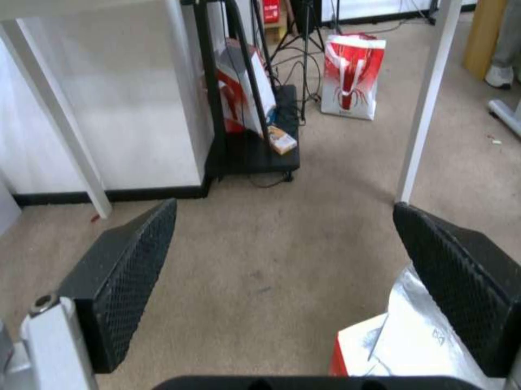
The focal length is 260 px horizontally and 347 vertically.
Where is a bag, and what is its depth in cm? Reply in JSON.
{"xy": [353, 56], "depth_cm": 130.8}
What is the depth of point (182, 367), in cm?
70.2
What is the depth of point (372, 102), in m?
1.376
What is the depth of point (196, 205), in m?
1.115
